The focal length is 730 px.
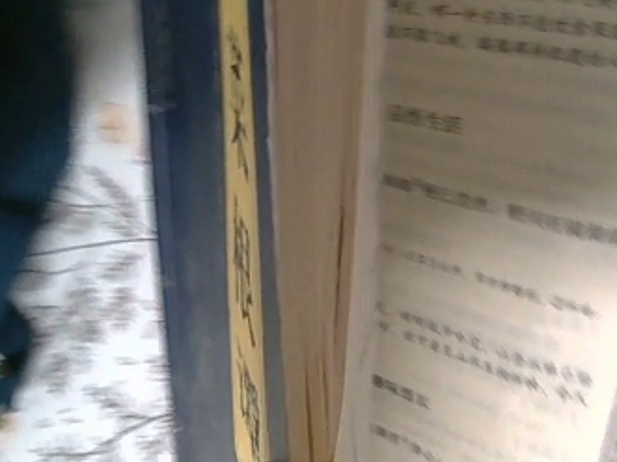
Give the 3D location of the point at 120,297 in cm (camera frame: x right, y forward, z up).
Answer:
(-6.6, 25.1, -2.3)

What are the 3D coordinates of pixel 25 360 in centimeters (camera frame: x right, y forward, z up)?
(-10.7, 27.1, -4.9)

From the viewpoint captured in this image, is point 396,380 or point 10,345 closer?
point 396,380

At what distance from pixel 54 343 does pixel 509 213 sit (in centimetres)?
17.1

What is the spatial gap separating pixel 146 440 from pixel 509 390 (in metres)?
0.129

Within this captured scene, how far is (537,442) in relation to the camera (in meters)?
0.200

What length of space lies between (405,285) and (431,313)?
11 millimetres

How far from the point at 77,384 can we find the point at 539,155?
0.181 metres

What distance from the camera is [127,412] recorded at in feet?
0.845

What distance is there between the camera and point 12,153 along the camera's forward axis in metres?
0.234

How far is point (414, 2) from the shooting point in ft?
0.625

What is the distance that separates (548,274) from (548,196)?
0.067ft

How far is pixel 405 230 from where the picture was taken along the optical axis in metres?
0.204

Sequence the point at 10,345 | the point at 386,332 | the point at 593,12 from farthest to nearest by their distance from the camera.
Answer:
the point at 10,345 → the point at 386,332 → the point at 593,12

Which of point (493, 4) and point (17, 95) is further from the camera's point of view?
point (17, 95)

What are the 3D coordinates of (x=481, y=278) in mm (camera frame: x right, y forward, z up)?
(47, 198, -13)

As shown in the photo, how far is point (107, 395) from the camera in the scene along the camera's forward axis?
0.261 m

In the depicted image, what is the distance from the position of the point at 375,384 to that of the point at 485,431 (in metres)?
0.033

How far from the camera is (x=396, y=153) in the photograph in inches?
7.90

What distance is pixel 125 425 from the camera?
0.849 feet

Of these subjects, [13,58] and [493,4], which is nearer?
[493,4]

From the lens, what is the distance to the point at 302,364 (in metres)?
0.082

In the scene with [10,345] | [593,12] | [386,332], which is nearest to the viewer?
[593,12]
